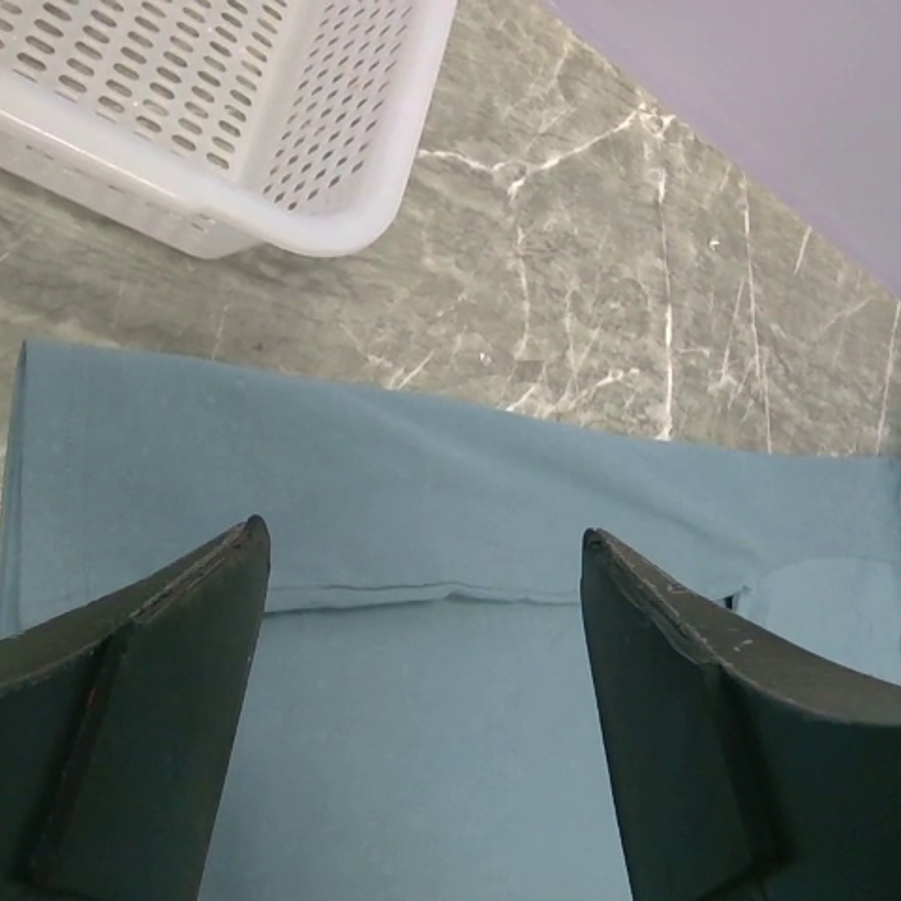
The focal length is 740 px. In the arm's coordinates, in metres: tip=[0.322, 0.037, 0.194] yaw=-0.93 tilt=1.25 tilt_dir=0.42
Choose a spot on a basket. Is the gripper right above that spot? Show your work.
Basket: at (222, 126)
Going straight down, the gripper lands at: (193, 608)
Offset right in the image ≈ -0.015 m, after correcting for the viewing angle (in raw pixels, the point is right of the landing spot)
Offset up in the image ≈ 0.219 m
Image right, in the arm's axes = (cos(yaw), sin(yaw)) = (cos(-0.93), sin(-0.93)) = (0.598, -0.802)
Image up, in the arm's axes = (-sin(yaw), cos(yaw)) = (0.802, 0.598)
Move = offset right * image right + offset up * image up = -0.015 * (0.598, -0.802) + 0.219 * (0.802, 0.598) = (0.167, 0.143) m
New position = tip + move = (0.322, 0.037) + (0.167, 0.143) = (0.489, 0.180) m
Distance to move = sqrt(0.167^2 + 0.143^2) = 0.220 m
Lined up (within 0.02 m)? 0.220 >= 0.02, so no
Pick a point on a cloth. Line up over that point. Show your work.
Cloth: at (419, 755)
Going straight down, the gripper lands at: (193, 608)
Offset right in the image ≈ 0.109 m
Offset up in the image ≈ -0.060 m
Image right, in the arm's axes = (cos(yaw), sin(yaw)) = (cos(-0.93), sin(-0.93)) = (0.598, -0.802)
Image up, in the arm's axes = (-sin(yaw), cos(yaw)) = (0.802, 0.598)
Move = offset right * image right + offset up * image up = 0.109 * (0.598, -0.802) + (-0.060) * (0.802, 0.598) = (0.017, -0.123) m
New position = tip + move = (0.322, 0.037) + (0.017, -0.123) = (0.339, -0.086) m
Distance to move = sqrt(0.017^2 + (-0.123)^2) = 0.124 m
Lined up already (within 0.02 m)? 0.124 >= 0.02, so no
